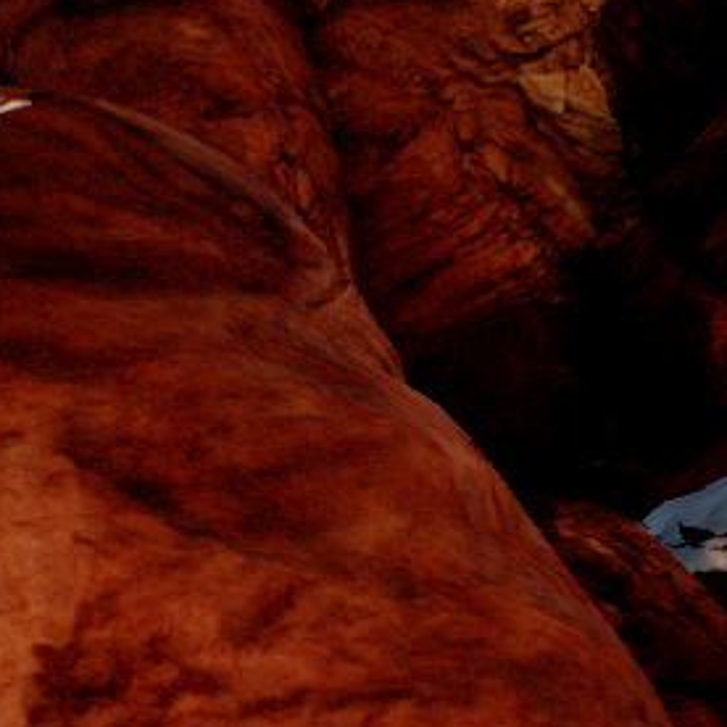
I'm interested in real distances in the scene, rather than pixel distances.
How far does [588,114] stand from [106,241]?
57.6 ft

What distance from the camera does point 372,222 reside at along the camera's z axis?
2135 centimetres

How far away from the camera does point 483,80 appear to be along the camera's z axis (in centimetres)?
2293

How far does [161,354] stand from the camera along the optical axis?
8581 mm

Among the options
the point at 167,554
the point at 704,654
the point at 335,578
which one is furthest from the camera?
the point at 704,654

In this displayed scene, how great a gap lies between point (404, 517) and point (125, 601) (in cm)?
313

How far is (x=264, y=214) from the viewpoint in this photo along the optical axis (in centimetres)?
1369

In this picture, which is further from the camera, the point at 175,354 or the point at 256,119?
the point at 256,119

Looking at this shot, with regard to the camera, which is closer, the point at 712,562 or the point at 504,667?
the point at 504,667

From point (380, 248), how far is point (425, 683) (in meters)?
15.2

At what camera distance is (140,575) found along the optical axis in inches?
267

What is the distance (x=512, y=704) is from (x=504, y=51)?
68.2 feet

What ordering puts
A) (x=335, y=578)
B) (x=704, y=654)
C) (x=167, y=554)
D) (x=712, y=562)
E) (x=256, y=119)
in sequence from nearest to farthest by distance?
1. (x=167, y=554)
2. (x=335, y=578)
3. (x=704, y=654)
4. (x=256, y=119)
5. (x=712, y=562)

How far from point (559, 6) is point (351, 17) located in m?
7.43

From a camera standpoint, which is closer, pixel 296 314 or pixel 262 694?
pixel 262 694

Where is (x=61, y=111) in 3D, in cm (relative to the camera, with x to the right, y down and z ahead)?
(-418, -336, 1207)

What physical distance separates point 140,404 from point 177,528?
1368mm

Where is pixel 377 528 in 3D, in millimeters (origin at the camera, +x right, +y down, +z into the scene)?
(135, 1687, 8323)

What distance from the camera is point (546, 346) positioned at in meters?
21.2

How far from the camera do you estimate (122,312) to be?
9.16 meters

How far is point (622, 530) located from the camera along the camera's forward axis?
1757cm

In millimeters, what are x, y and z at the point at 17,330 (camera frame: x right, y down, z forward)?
(-3394, -278, 8223)

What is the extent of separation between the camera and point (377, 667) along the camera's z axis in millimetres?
7127
